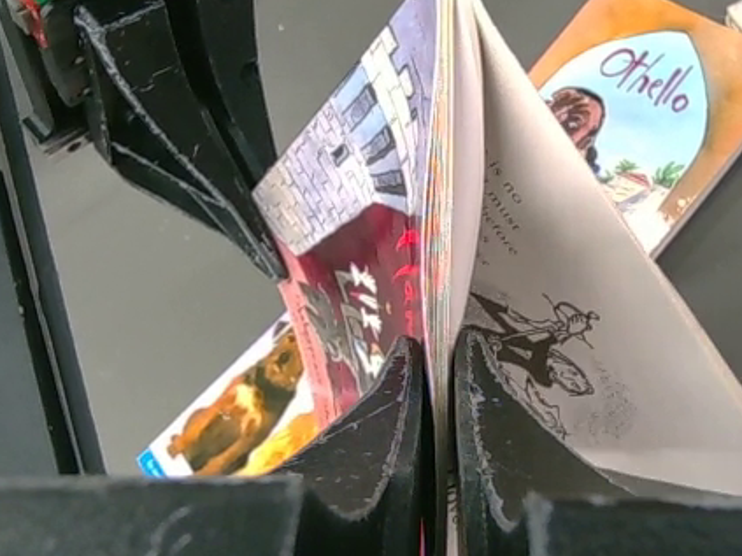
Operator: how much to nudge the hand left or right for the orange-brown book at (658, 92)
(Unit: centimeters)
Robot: The off-center distance of the orange-brown book at (658, 92) from the gripper centerline is 11.4 centimeters to the right.
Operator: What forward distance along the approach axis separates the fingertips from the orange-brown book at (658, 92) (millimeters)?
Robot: The remaining forward travel before the fingers are even with the orange-brown book at (658, 92) is 233 millimeters.
